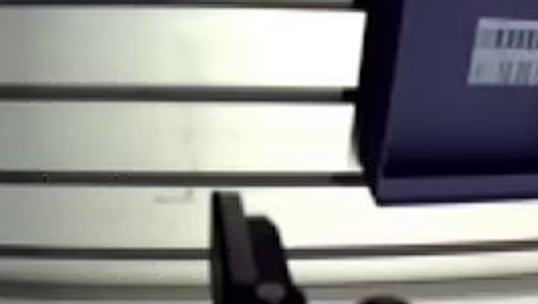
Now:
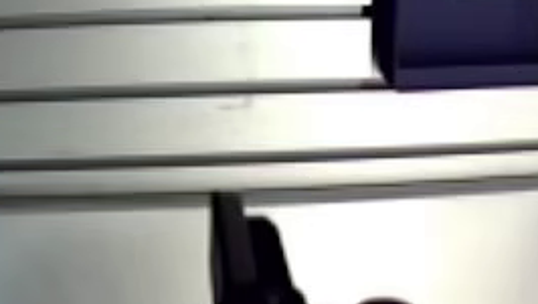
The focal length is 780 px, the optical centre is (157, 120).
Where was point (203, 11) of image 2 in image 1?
[137, 88]
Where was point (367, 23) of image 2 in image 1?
[348, 109]
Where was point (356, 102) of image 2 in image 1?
[326, 196]
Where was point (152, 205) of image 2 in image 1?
[71, 300]
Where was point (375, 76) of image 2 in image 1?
[352, 169]
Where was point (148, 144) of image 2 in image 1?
[66, 235]
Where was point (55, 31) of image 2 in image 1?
out of view
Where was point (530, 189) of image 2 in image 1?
[524, 292]
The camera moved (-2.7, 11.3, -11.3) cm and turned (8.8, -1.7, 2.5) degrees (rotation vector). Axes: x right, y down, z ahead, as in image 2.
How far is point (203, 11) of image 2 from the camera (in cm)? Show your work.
In image 1: (137, 88)
Lens distortion: small
Corrected for the turn = (137, 88) rotated by (-8.8, 1.7, -2.5) degrees = (161, 209)
Disparity in y = 209 - 11 = 198 px
Pixels from centre = 209 - 120 = 89 px
Depth = (focal length · move down - pixels from centre · move ahead) / disparity = (780 · 11.3 - 89 · (-11.3)) / 198 = (8814 - (-1005.7)) / 198 = 9819.7 / 198 = 49.6 cm
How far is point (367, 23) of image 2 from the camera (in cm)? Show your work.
In image 1: (348, 109)
Lens distortion: too large to triangulate
Estimated depth ≈ 49.4 cm
